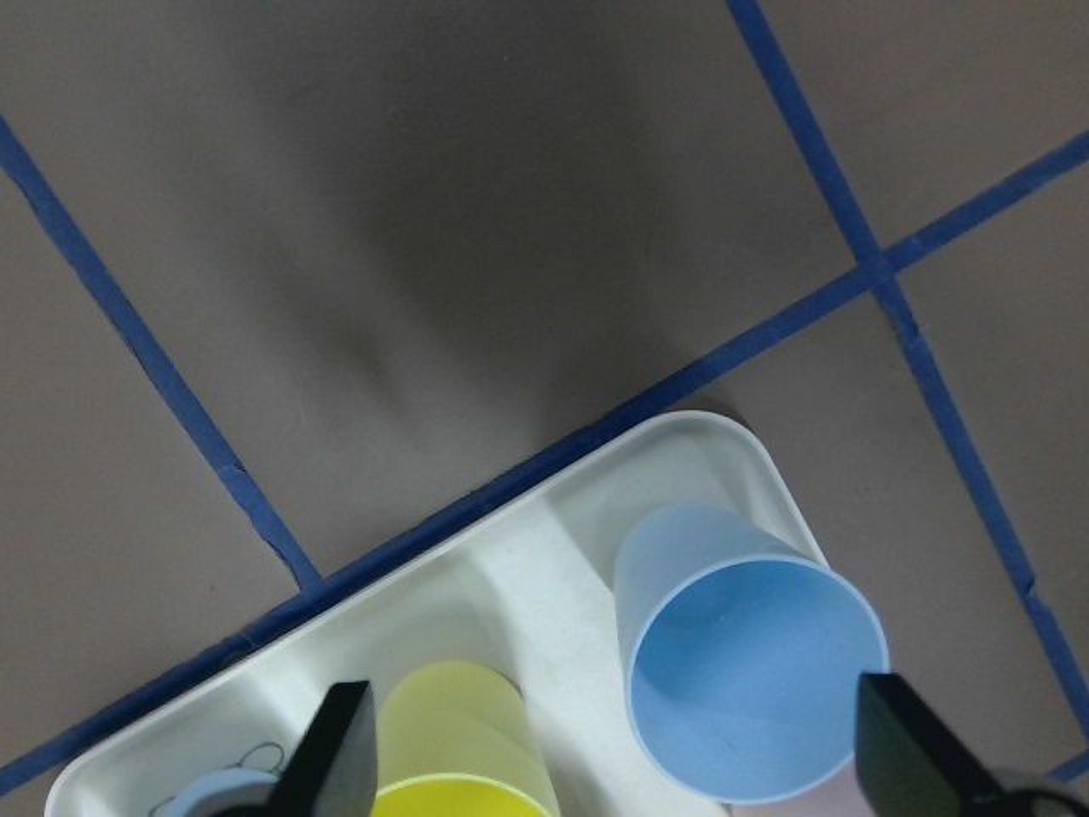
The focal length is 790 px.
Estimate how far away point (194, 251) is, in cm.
26.6
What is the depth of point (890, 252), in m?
0.289
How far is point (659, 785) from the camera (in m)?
0.318
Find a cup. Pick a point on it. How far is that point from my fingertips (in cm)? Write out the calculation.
Where the fingertips would meet: pixel (610, 694), depth ~ 16.0 cm
Cup: pixel (746, 642), depth ~ 28.4 cm
Ahead = object depth - fingertip depth = 28.4 - 16.0 = 12.4 cm
Right of the fingertips ~ 5.8 cm
Down from the fingertips ~ 2.5 cm
Straight-line distance = sqrt(ahead**2 + right**2 + down**2) = sqrt(12.4**2 + 5.8**2 + 2.5**2) = 13.9 cm
